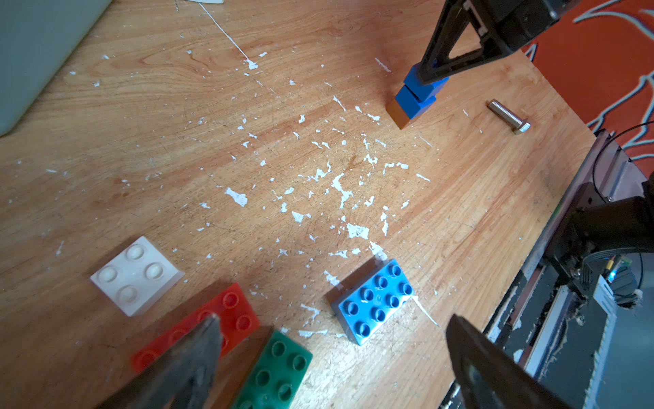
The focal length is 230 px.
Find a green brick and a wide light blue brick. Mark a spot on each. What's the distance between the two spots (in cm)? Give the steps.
Green brick: pixel (269, 389), depth: about 14.3 cm
Wide light blue brick: pixel (366, 305), depth: about 17.8 cm
Gap in the image plane: about 7.5 cm
Depth gap = 17.8 - 14.3 = 3.5 cm
Distance = sqrt(gap in the image plane^2 + depth gap^2) = sqrt(7.5^2 + 3.5^2) = 8.3 cm
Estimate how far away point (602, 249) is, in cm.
31.3
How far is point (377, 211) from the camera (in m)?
0.233
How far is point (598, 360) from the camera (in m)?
0.260
